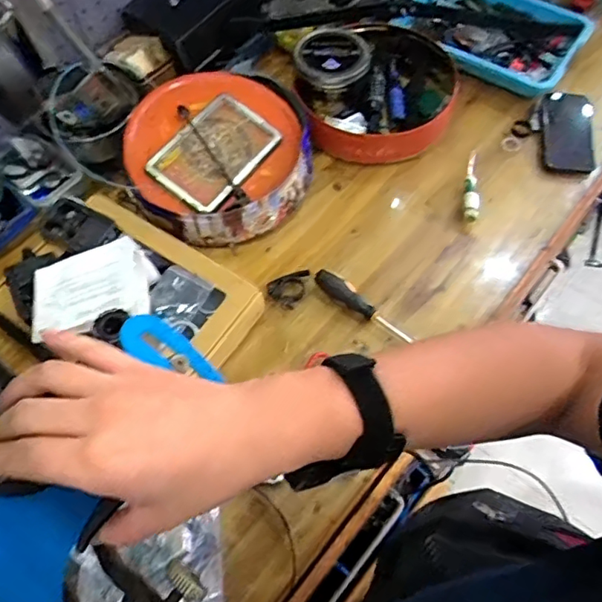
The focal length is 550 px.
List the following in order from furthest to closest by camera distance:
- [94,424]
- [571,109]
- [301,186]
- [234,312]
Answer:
[571,109]
[301,186]
[234,312]
[94,424]

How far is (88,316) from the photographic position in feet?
2.17

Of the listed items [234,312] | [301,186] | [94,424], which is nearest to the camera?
[94,424]

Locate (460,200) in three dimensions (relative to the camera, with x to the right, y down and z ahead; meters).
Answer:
(0.255, -0.161, 0.879)

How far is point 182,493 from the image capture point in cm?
29.1

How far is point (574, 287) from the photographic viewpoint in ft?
5.63

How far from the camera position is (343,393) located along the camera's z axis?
32.7 centimetres

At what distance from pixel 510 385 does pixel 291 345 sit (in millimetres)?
463

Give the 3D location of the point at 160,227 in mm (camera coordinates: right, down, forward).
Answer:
(-215, -112, 841)

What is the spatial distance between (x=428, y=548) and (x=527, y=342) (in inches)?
7.34

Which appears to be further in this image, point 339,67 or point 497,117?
point 497,117

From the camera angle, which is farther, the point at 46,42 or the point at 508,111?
the point at 508,111

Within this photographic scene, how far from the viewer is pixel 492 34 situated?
1.07 metres

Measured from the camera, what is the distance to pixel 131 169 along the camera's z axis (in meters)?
0.81

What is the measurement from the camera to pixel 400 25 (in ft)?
3.35

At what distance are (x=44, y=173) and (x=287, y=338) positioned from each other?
0.50m

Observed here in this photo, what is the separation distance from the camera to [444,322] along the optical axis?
81.7 cm

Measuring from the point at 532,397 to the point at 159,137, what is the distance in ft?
2.31

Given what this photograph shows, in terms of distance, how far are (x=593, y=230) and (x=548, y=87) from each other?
103.6cm

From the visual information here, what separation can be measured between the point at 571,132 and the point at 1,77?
95.2 cm

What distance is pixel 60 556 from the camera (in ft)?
1.01

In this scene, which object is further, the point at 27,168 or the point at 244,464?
the point at 27,168

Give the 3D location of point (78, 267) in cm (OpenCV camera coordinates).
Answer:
(-29.0, -4.4, 71.7)
